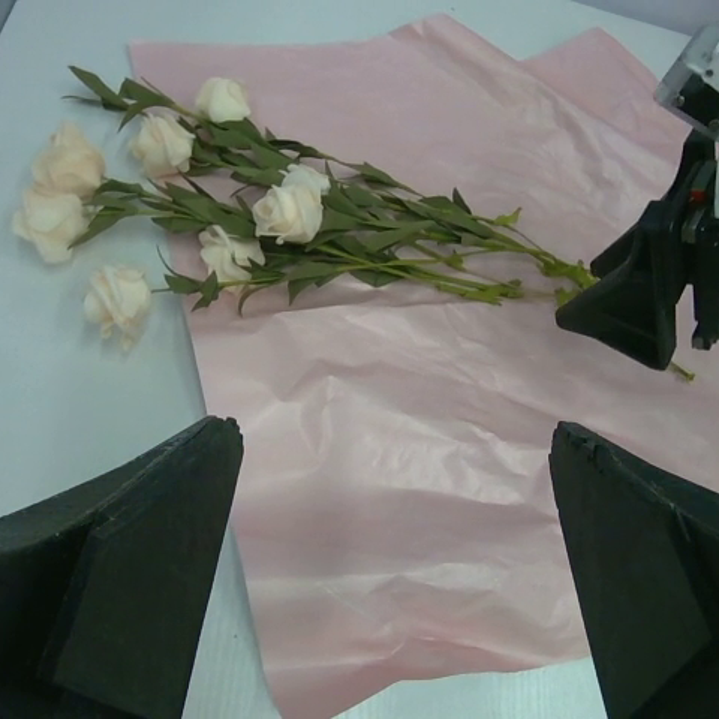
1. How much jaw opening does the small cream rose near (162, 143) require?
40 millimeters
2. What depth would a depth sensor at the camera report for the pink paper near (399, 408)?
383 millimeters
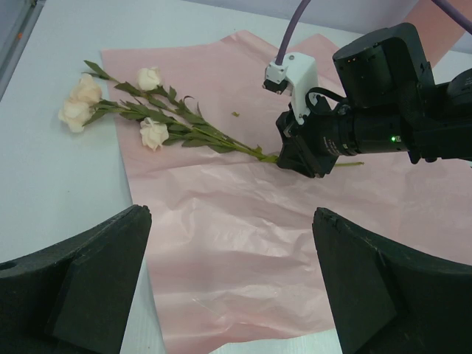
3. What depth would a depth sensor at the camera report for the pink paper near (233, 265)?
360 millimeters
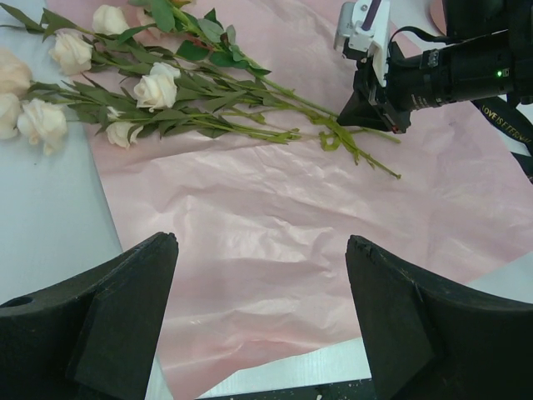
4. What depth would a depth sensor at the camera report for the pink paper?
372 millimeters
